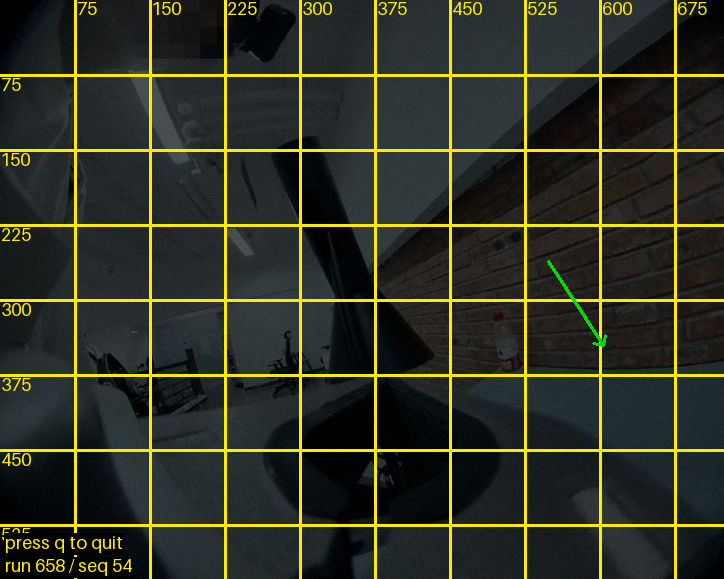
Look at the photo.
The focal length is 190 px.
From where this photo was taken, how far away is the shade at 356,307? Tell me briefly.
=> Looks like 0.18 metres.
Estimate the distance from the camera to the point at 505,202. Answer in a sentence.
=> Its depth is about 0.48 metres.
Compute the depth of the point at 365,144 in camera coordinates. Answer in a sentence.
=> The point at 365,144 sits about 1.01 metres away.
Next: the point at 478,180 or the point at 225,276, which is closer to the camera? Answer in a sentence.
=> The point at 478,180 is nearer.
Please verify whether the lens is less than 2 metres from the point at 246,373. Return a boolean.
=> false
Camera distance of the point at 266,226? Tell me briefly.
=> 3.58 metres.
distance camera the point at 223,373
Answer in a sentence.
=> Its depth is about 4.60 metres.
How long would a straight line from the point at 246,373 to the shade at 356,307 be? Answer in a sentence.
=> I'd say 5.20 metres.
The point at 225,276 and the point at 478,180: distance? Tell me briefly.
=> About 5.37 metres apart.
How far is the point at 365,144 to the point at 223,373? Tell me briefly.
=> Somewhere around 6.18 metres.
